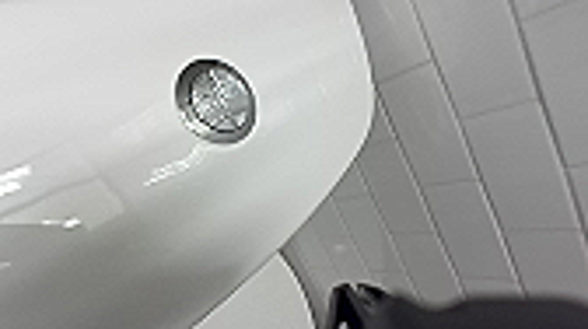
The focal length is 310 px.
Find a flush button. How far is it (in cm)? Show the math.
Position in the image: (211, 99)
Endpoints: (176, 101), (253, 101)
Span in pixels = 253 - 176 = 77 px
Actual span ≈ 5.3 cm
Depth = focal length · actual span / span in pixels = 310 · 5.3 / 77 = 21.3 cm
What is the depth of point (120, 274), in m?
0.154
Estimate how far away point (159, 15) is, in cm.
19.0
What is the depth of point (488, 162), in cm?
35.9
